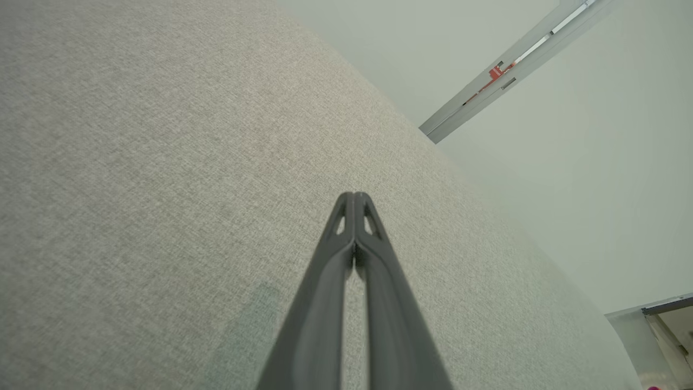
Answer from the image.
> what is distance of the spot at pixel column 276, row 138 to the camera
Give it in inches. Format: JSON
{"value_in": 8.3}
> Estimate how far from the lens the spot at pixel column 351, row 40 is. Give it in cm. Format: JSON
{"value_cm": 66.4}
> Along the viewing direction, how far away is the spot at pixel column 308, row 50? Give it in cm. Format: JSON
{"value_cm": 33.2}
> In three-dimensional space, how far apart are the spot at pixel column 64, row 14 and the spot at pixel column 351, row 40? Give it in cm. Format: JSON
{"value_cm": 59.5}
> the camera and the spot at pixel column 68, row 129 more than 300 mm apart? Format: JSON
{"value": false}
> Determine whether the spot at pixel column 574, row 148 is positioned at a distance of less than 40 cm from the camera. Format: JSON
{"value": false}
